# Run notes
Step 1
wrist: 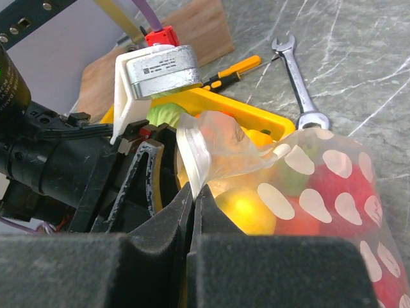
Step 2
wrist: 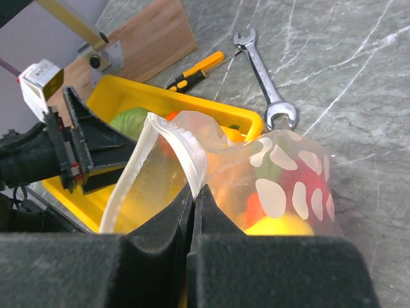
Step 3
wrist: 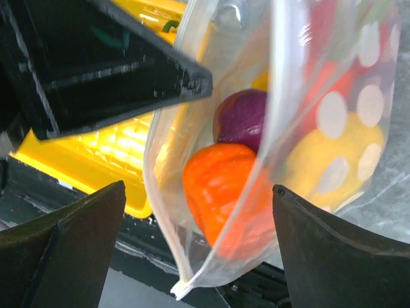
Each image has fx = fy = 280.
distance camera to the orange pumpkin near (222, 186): 17.3 cm
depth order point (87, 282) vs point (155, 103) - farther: Point (155, 103)
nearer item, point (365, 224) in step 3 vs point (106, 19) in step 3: Point (106, 19) in step 3
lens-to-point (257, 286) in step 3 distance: 38.5 cm
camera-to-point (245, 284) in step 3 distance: 38.9 cm
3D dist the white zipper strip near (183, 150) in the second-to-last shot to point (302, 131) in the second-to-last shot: 28.5 cm
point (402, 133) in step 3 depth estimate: 30.0 cm
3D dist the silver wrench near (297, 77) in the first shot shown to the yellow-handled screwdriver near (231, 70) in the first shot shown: 12.1 cm
